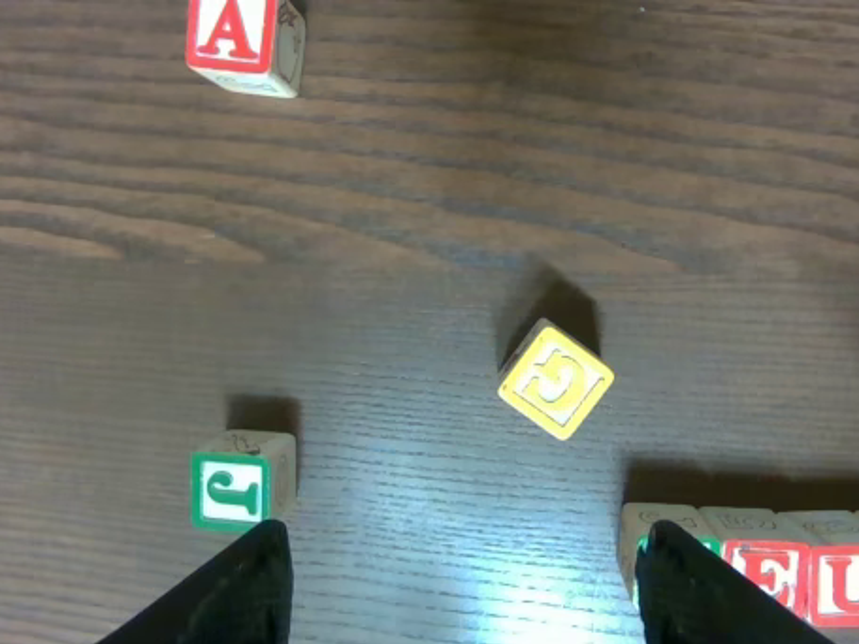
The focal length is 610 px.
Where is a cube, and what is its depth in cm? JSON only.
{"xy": [243, 464], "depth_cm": 22.3}
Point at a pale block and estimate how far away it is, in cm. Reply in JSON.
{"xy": [767, 543], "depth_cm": 21.3}
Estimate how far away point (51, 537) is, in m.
0.266
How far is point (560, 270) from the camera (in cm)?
23.7
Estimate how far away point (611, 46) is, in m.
0.225
